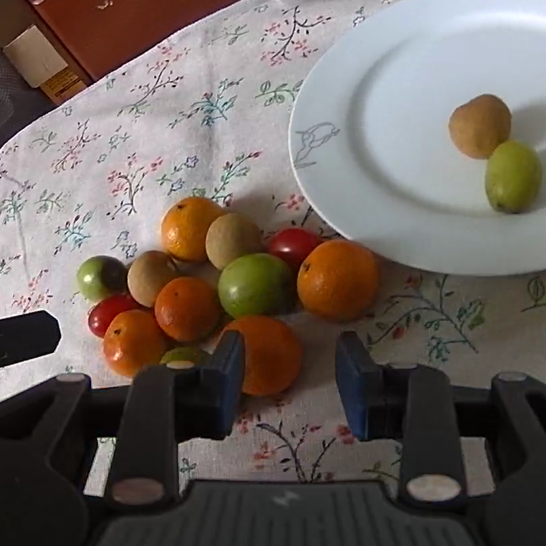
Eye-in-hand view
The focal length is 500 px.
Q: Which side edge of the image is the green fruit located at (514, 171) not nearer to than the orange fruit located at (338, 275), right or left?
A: left
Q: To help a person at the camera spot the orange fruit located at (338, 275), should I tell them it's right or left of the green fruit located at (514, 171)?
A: left
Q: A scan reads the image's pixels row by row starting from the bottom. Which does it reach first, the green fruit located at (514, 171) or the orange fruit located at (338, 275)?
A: the orange fruit
